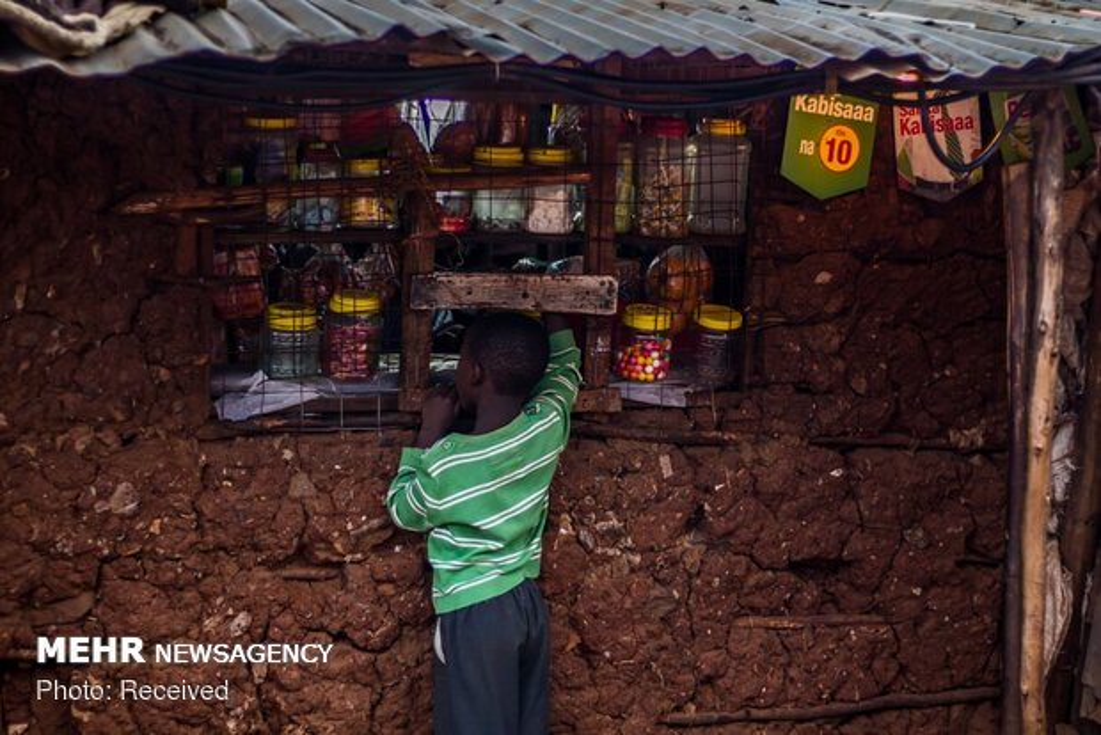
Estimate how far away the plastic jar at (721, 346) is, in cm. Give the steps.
Edge pixels: (720, 304), (709, 389)
Physical span ≈ 31.6 cm
Span in pixels = √((720 − 709)² + (389 − 304)²) = 86 px
Focal length ≈ 1300 px
Depth = focal length × physical span ÷ span in pixels = 1300 × 31.6 ÷ 86 = 477.7 cm
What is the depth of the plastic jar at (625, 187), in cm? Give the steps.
Edge pixels: (627, 141), (623, 233)
Physical span ≈ 32.7 cm
Span in pixels = √((627 − 623)² + (233 − 141)²) = 92 px
Depth = focal length × physical span ÷ span in pixels = 1300 × 32.7 ÷ 92 = 462.1 cm
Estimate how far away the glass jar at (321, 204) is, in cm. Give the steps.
Edge pixels: (316, 141), (316, 230)
Physical span ≈ 30.4 cm
Span in pixels = 230 − 141 = 89 px
Depth = focal length × physical span ÷ span in pixels = 1300 × 30.4 ÷ 89 = 444.0 cm
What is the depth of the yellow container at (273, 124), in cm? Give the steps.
Edge pixels: (245, 123), (296, 123)
Physical span ≈ 17.4 cm
Span in pixels = 296 − 245 = 51 px
Depth = focal length × physical span ÷ span in pixels = 1300 × 17.4 ÷ 51 = 443.5 cm
